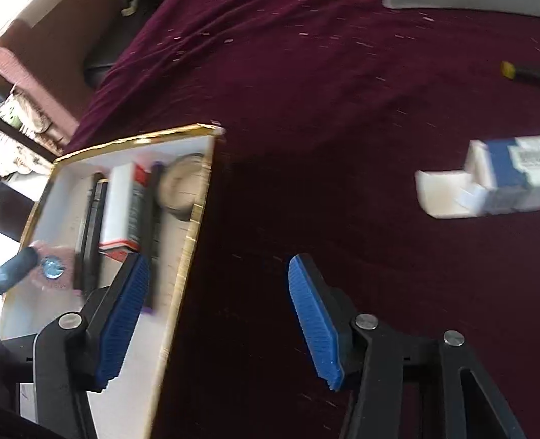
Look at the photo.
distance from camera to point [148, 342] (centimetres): 22
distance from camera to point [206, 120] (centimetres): 30
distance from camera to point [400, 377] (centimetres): 6
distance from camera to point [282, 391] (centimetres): 18
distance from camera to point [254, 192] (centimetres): 25
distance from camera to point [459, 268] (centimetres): 17
